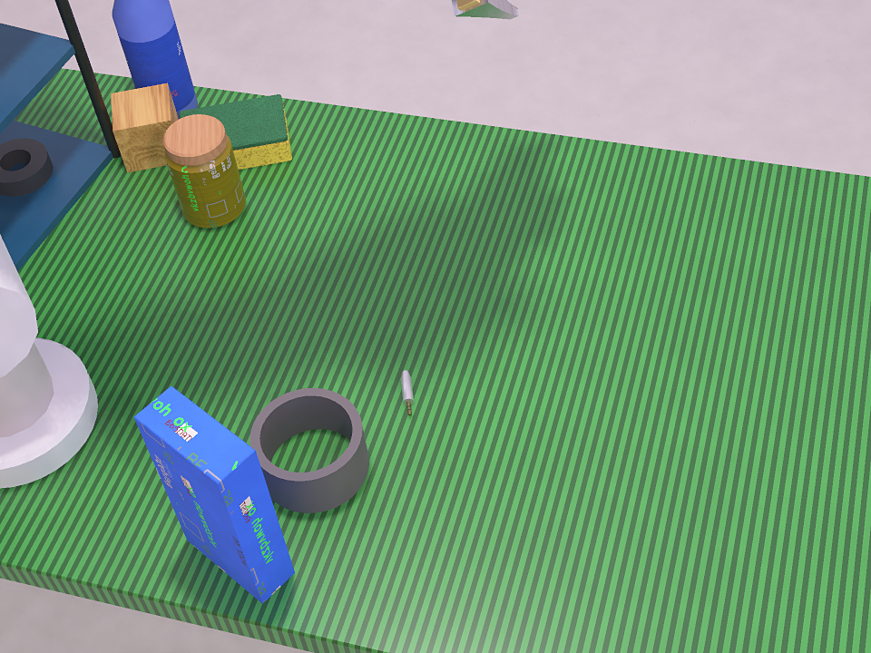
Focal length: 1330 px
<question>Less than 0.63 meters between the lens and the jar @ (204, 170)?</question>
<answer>no</answer>
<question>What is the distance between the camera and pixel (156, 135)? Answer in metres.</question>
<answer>approximately 1.34 meters</answer>
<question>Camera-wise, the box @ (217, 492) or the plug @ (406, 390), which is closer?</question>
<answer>the box</answer>
